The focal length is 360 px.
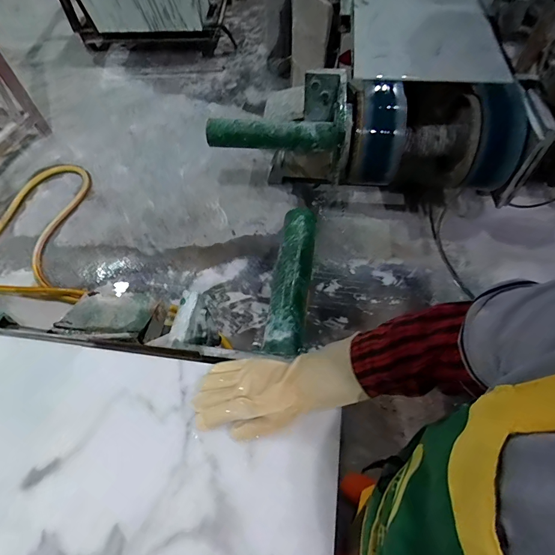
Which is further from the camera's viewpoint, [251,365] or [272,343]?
[272,343]

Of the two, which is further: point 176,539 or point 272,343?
point 272,343

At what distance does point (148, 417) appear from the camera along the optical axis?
0.57 meters

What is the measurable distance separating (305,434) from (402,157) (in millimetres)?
874

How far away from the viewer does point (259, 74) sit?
243.3 cm

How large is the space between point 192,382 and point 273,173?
144.5 centimetres

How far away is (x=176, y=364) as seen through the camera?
2.000 ft

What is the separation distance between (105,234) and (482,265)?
177.4 cm

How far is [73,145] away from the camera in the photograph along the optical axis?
208.6 centimetres

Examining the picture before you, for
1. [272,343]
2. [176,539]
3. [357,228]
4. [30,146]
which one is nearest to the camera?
[176,539]

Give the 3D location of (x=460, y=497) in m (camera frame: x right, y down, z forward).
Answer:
(0.125, 0.149, 0.246)

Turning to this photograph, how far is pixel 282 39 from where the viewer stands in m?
2.39

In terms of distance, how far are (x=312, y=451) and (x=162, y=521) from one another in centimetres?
22.5

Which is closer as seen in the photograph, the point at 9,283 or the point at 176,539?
the point at 176,539

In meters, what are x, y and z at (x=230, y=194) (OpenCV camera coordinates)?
(-0.241, -0.427, 1.868)

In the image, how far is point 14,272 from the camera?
164.9 cm

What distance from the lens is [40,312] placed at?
146.4cm

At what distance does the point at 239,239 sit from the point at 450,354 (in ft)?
4.62

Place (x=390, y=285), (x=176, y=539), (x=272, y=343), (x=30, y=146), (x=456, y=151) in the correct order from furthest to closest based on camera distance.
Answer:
1. (x=30, y=146)
2. (x=390, y=285)
3. (x=456, y=151)
4. (x=272, y=343)
5. (x=176, y=539)

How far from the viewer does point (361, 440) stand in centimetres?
123.9

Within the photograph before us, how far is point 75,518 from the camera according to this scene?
0.50 metres

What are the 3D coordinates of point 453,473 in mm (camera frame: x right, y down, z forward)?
(126, 140, 258)

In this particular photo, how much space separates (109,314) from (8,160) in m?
1.55
